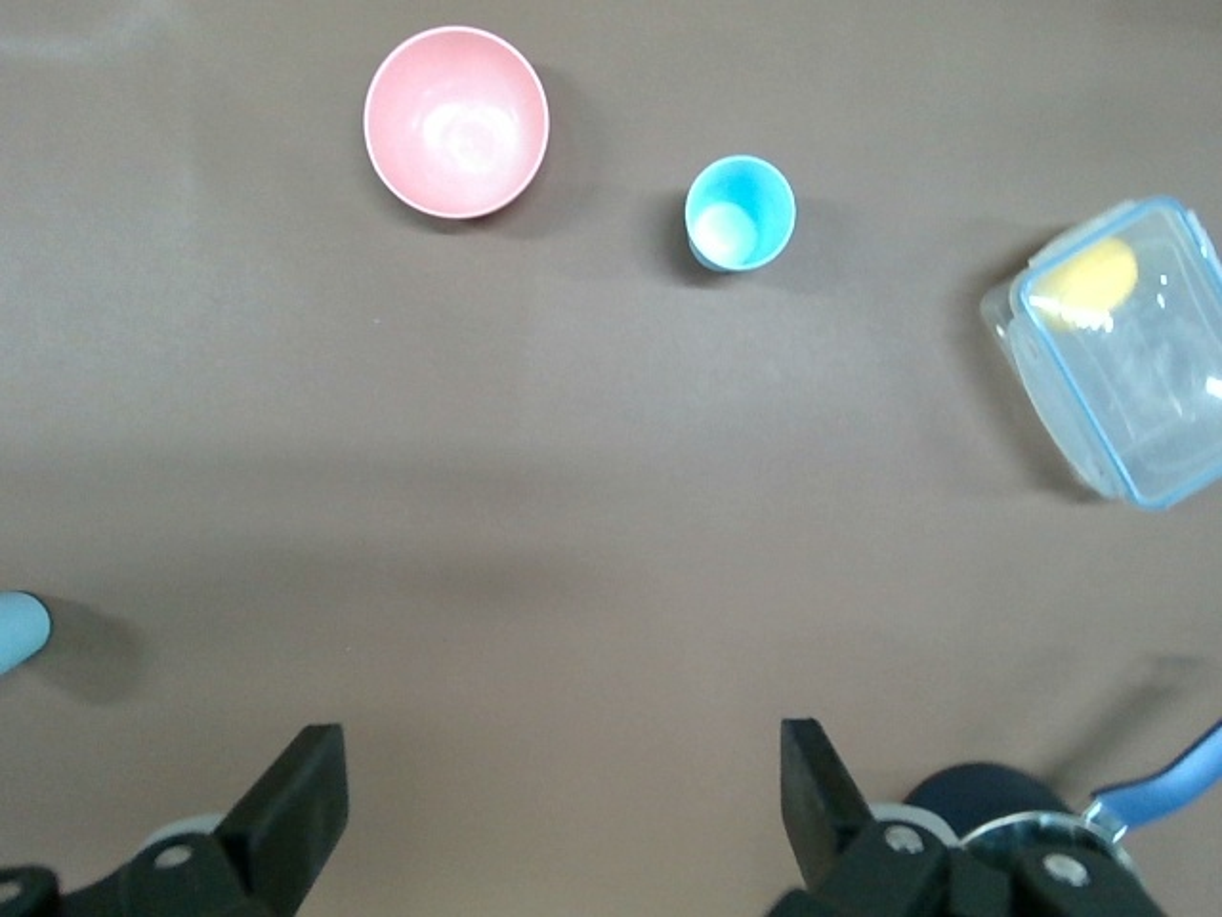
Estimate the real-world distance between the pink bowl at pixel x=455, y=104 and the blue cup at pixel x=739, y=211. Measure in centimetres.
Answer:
around 23.4 cm
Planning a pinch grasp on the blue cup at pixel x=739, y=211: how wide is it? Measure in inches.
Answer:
around 3.2 in
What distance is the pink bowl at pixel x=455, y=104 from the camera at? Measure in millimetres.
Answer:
around 562 mm
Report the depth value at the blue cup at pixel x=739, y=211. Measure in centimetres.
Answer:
around 58.0 cm
